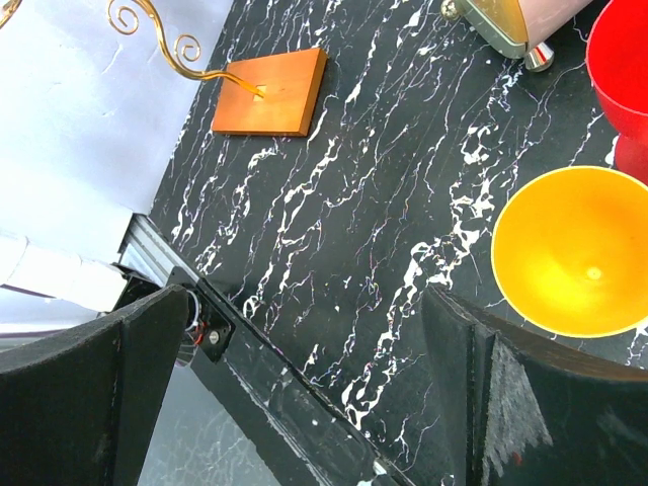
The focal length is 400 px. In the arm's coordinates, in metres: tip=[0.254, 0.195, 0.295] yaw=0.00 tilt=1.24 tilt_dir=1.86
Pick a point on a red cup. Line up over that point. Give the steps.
Red cup: at (618, 61)
Going straight down, the gripper lands at: (506, 324)
Offset right in the image ≈ 0.112 m
Offset up in the image ≈ 0.137 m
Image right, in the arm's axes = (cos(yaw), sin(yaw)) = (cos(0.00), sin(0.00)) = (1.000, 0.000)
Image up, in the arm's axes = (-sin(yaw), cos(yaw)) = (0.000, 1.000)
Move = offset right · image right + offset up · image up = 0.112 · (1.000, 0.000) + 0.137 · (0.000, 1.000) = (0.112, 0.137) m
New position = tip + move = (0.254, 0.195) + (0.112, 0.137) = (0.366, 0.332) m
Distance to move = √(0.112² + 0.137²) = 0.177 m
Lined up before the move (within 0.02 m)? 0.177 ≥ 0.02, so no
